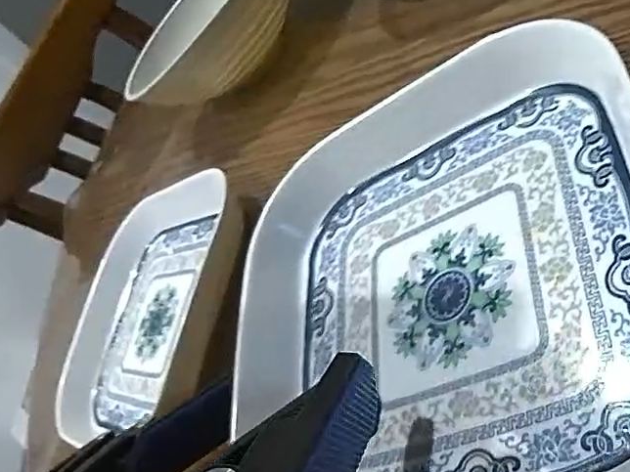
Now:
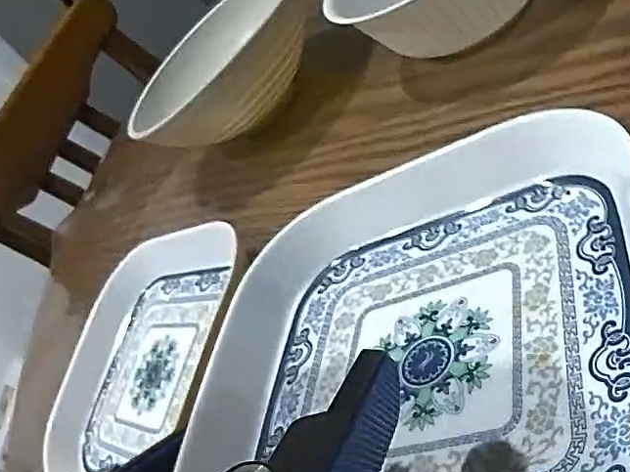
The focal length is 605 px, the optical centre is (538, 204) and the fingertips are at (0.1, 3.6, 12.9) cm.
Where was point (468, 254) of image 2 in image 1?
[468, 179]
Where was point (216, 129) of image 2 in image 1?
[208, 85]
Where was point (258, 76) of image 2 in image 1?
[245, 30]
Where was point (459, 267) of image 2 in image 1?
[462, 193]
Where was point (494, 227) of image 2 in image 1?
[489, 147]
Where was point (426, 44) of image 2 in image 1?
out of view
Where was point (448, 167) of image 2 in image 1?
[435, 92]
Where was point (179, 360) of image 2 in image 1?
[178, 306]
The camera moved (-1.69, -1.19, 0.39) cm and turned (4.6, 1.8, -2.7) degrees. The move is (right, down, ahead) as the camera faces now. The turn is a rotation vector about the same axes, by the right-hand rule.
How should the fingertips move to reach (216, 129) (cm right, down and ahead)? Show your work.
Same point in image 1: (208, 85)
Lens distortion: too large to triangulate
Depth ≈ 29.3 cm
Right of the camera ≈ -17.4 cm
Down from the camera ≈ -4.1 cm
From the fingertips = (right, down, depth) − fingertips = (-17.4, -4.1, 29.3) − (0.1, 3.6, 12.9) = (-17.5, -7.7, 16.4) cm
Between the fingers? no
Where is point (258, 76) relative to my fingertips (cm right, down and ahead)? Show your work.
Same point in image 1: (245, 30)
Lens distortion: too large to triangulate
Depth ≈ 28.4 cm
Right of the camera ≈ -14.5 cm
Down from the camera ≈ -6.6 cm
From the fingertips = (right, down, depth) − fingertips = (-14.5, -6.6, 28.4) − (0.1, 3.6, 12.9) = (-14.6, -10.2, 15.5) cm
Between the fingers? no
